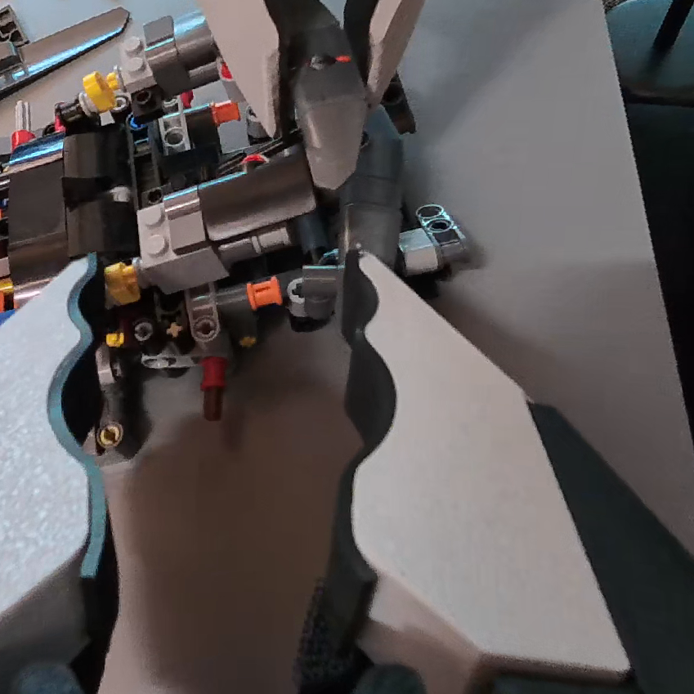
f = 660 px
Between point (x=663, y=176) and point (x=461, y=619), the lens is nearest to point (x=461, y=619).
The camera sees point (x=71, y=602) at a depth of 7 cm.
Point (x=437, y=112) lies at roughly 22 cm from the camera.
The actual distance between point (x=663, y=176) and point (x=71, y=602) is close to 41 cm.
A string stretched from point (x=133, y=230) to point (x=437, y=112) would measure 11 cm.
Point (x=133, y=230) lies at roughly 16 cm from the camera.
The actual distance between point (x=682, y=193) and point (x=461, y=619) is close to 37 cm.
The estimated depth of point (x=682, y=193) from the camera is 39 cm.
